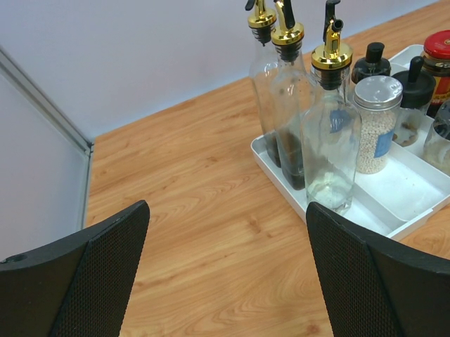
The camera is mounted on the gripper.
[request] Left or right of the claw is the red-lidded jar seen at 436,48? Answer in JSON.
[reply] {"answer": "right"}
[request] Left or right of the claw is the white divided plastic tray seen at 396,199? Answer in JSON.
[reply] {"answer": "right"}
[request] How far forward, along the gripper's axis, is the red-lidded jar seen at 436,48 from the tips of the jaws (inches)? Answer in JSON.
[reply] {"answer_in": 12.2}
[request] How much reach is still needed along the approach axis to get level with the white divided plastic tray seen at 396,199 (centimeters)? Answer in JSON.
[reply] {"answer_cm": 15.4}
